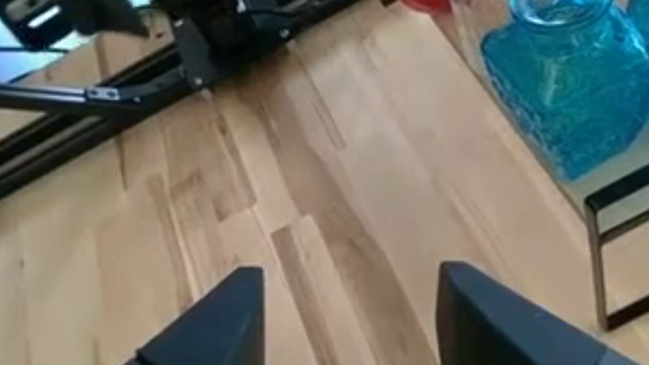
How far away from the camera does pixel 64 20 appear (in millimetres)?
390

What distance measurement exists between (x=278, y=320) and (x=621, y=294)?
0.885 feet

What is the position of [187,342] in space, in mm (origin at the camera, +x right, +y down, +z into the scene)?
(-15, 17, 77)

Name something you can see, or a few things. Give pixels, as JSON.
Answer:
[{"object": "shelf", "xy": [617, 168]}]

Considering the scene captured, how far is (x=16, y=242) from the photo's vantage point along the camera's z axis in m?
0.763

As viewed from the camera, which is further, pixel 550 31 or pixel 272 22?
pixel 272 22

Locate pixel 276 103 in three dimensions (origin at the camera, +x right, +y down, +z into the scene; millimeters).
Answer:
(-51, -83, 739)

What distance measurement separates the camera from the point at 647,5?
36.5 cm

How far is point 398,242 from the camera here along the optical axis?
1.990 ft

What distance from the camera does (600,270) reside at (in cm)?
43.8

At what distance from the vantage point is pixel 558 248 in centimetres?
55.7

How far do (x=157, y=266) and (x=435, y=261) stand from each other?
269 mm

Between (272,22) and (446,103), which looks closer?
(446,103)

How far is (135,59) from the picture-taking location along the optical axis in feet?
2.794

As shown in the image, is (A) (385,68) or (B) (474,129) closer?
(B) (474,129)

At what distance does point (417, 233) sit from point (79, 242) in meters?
0.360

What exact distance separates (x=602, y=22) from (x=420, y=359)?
0.306 metres

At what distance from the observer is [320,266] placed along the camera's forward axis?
2.030 ft
